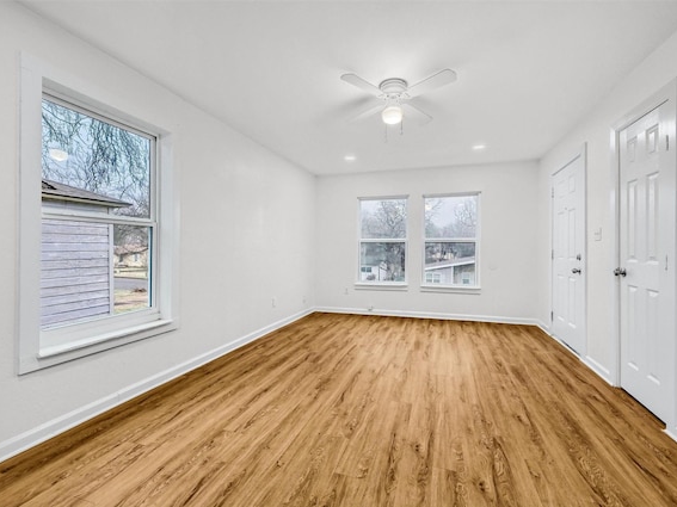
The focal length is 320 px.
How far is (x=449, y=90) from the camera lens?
2.79m

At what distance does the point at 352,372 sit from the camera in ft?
9.95

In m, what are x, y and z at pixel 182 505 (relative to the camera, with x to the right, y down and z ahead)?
(-0.70, 1.13, 1.43)

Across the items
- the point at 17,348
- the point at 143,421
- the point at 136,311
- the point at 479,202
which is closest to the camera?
the point at 17,348

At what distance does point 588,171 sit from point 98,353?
4658 mm

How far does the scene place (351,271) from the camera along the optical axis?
19.4 feet

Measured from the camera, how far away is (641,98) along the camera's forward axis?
2412mm

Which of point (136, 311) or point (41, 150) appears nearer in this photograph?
point (41, 150)

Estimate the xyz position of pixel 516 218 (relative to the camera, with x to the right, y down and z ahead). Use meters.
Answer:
(2.83, -0.55, 5.11)

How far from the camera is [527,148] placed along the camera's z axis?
4.44 metres

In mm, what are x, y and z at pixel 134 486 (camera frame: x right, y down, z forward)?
(-990, 1129, 1549)

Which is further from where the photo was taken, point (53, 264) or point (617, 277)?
point (617, 277)

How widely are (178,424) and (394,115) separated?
9.22 feet

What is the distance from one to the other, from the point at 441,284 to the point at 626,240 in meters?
3.03

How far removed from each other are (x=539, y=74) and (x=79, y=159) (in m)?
3.51

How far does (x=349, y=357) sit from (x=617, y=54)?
338 centimetres

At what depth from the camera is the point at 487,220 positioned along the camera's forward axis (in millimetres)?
5232

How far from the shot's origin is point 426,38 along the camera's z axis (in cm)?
210

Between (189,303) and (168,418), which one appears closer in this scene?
(168,418)

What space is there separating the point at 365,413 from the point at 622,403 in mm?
1930

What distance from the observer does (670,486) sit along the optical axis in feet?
5.12

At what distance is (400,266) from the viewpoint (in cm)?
578

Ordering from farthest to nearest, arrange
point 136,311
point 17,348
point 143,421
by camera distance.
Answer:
point 136,311 → point 143,421 → point 17,348
